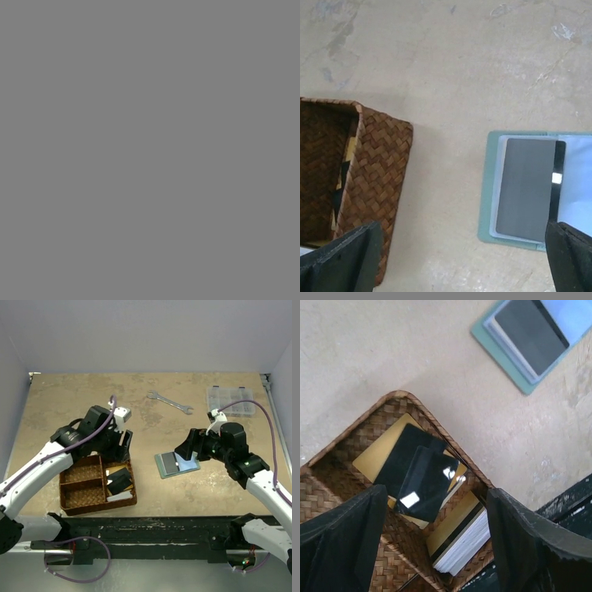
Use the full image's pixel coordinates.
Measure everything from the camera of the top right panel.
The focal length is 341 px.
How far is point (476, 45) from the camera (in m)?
0.369
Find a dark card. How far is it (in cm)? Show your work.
Location: (529, 189)
Endpoints: (516, 236), (536, 140)
Apparent span = √((536 - 516)² + (236 - 140)²) = 98 px
Actual span ≈ 9.0 cm
Distance from the camera = focal length · actual span / apparent span = 341 · 9.0 / 98 = 31.3 cm
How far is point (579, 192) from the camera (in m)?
0.286
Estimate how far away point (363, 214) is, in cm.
33.6
